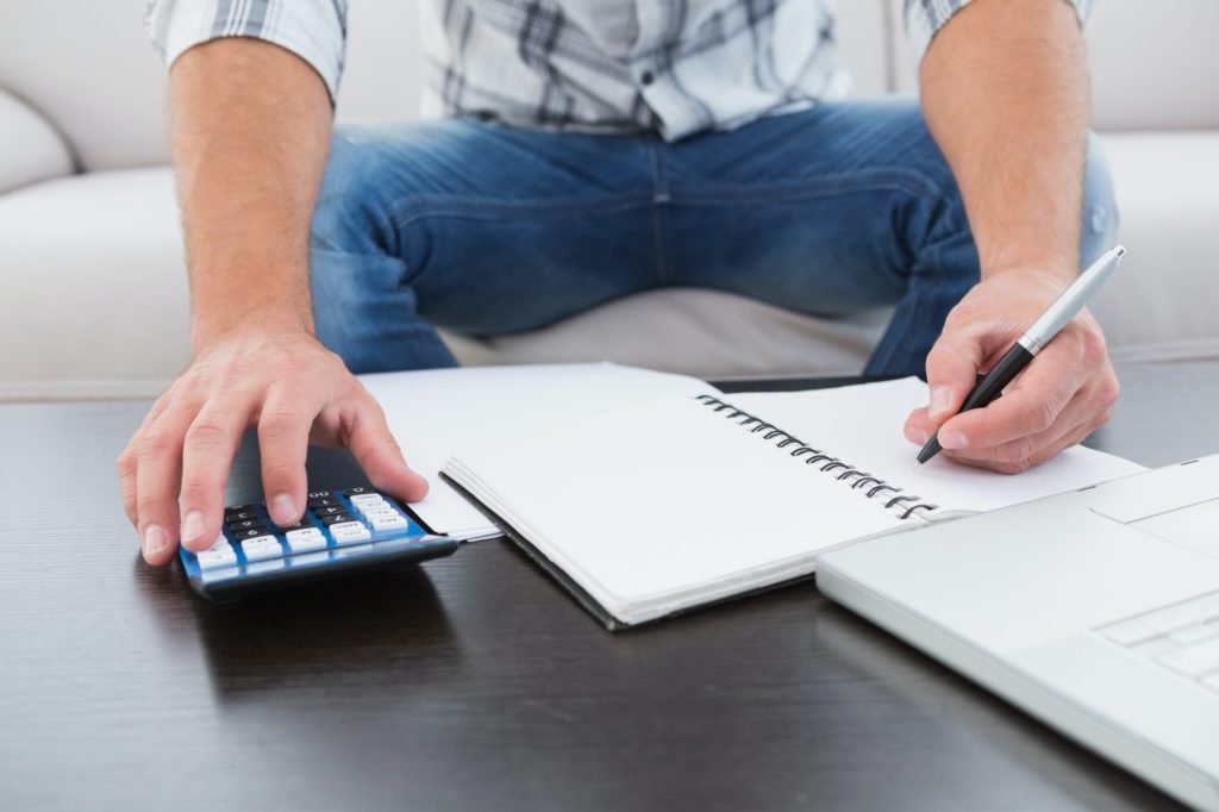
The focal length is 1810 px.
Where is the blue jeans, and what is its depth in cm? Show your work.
Pixel: (641, 229)
Endpoints: (311, 241), (1110, 204)
Apparent span = sqrt((1110 - 311)^2 + (241 - 204)^2) = 800 px
Actual span: about 53.7 cm
Distance from the camera = focal length * actual span / apparent span = 1810 * 53.7 / 800 = 121.5 cm
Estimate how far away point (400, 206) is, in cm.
116.8
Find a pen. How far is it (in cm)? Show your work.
Pixel: (1033, 338)
Endpoints: (919, 462), (1121, 248)
Apparent span = sqrt((1121 - 919)^2 + (462 - 248)^2) = 294 px
Actual span: about 12.1 cm
Distance from the camera = focal length * actual span / apparent span = 1810 * 12.1 / 294 = 74.5 cm
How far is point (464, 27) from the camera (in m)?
1.288
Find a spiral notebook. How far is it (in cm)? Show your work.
Pixel: (730, 491)
Endpoints: (467, 495), (1139, 466)
Apparent span = sqrt((1139 - 467)^2 + (495 - 466)^2) = 673 px
Actual span: about 27.5 cm
Distance from the camera = focal length * actual span / apparent span = 1810 * 27.5 / 673 = 74.0 cm
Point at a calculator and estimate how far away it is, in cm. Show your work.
Pixel: (310, 544)
Endpoints: (183, 566), (451, 539)
Apparent span = sqrt((451 - 183)^2 + (566 - 539)^2) = 269 px
Actual span: about 10.2 cm
Distance from the camera = focal length * actual span / apparent span = 1810 * 10.2 / 269 = 68.6 cm
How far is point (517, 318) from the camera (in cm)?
127.3
